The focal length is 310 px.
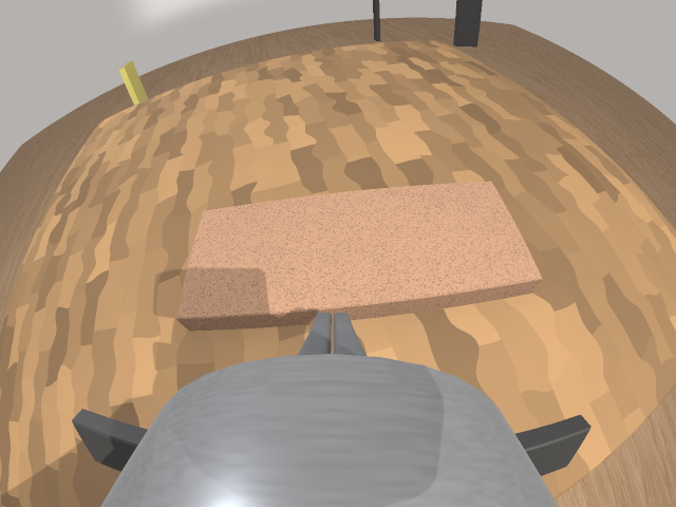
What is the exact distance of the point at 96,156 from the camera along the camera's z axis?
376 mm

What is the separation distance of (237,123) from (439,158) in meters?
0.255

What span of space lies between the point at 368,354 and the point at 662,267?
0.988 feet

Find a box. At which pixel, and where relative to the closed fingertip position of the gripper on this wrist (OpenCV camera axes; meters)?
[354, 257], offset (0.012, -0.025, 0.061)

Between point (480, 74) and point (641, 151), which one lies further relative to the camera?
point (641, 151)

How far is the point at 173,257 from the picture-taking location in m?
0.230

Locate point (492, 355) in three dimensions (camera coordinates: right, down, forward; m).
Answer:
(0.094, 0.062, 0.163)

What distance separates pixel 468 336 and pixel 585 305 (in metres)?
0.103

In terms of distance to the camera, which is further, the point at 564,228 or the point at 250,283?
the point at 564,228

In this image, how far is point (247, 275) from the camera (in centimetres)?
18.9

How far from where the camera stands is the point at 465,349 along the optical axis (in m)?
0.168

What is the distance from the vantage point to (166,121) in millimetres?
400

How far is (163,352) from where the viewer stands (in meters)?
0.180

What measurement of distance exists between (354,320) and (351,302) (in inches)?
0.80

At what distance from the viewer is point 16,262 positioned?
122.6cm

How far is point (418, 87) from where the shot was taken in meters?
0.384

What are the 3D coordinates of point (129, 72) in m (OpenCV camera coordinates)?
(-1.537, -1.335, 1.612)

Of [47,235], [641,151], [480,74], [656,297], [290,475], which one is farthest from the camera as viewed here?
[641,151]
